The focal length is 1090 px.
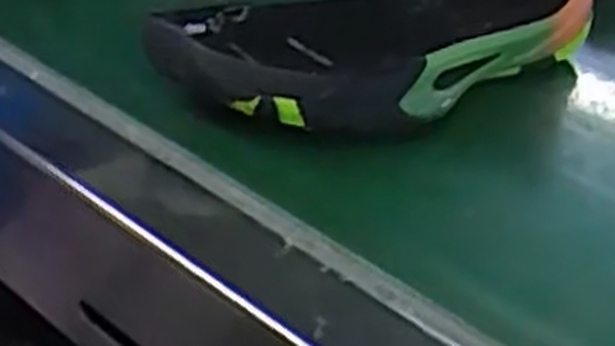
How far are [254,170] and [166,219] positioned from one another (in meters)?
0.048

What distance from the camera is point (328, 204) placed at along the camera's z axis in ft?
1.360

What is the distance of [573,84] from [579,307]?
0.190m

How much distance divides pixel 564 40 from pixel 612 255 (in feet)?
0.539

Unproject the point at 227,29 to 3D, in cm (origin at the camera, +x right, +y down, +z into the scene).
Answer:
(-3.7, -6.6, 50.1)

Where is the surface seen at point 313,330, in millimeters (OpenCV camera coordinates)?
(2, 48, 337)

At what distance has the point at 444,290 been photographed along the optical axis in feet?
1.209

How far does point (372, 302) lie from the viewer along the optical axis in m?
0.361

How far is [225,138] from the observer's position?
1.485 feet

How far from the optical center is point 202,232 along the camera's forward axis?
0.390 meters

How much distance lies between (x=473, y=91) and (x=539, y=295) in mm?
147

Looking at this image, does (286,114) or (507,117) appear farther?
(507,117)

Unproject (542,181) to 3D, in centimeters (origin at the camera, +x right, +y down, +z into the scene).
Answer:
(9.5, 0.3, 44.0)

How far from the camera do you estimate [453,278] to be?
0.373 meters

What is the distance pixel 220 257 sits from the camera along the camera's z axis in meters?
0.376

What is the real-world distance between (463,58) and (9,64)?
0.204 m

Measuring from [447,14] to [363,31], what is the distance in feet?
0.138

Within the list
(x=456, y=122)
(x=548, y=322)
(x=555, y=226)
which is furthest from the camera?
(x=456, y=122)

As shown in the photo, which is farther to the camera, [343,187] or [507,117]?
[507,117]

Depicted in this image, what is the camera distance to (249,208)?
0.402 meters

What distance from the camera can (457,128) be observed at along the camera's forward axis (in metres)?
0.475

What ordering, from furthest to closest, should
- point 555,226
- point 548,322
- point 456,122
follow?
point 456,122
point 555,226
point 548,322
